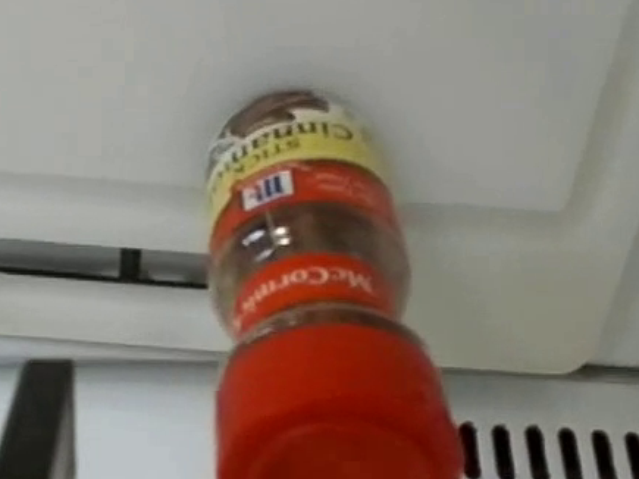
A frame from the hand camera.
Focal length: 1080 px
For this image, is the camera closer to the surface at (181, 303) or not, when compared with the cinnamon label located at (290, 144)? no
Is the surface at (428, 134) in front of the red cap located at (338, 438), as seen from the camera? no
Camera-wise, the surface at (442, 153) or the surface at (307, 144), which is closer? the surface at (307, 144)
